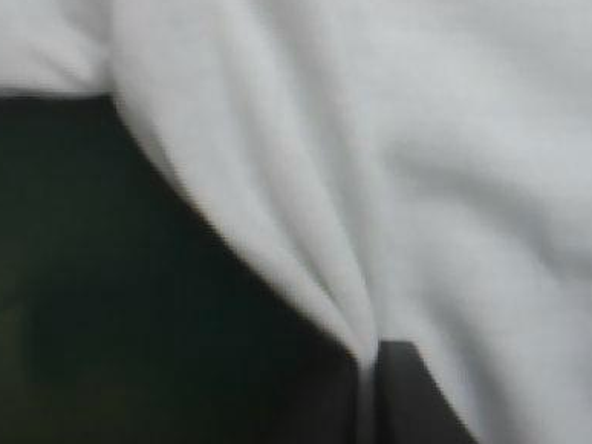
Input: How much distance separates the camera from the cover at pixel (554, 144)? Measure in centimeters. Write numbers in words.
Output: Eleven centimetres
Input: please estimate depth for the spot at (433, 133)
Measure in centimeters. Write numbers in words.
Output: Eleven centimetres
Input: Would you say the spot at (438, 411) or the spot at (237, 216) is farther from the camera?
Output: The spot at (237, 216)
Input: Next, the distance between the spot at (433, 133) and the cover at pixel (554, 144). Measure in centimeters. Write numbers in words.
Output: Two centimetres
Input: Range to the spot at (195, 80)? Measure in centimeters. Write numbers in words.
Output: Eleven centimetres
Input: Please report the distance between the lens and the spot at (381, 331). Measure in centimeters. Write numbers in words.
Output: Twelve centimetres
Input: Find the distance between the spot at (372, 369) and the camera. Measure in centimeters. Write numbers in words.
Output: Eleven centimetres
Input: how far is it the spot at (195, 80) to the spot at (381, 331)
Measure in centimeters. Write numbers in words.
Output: Five centimetres
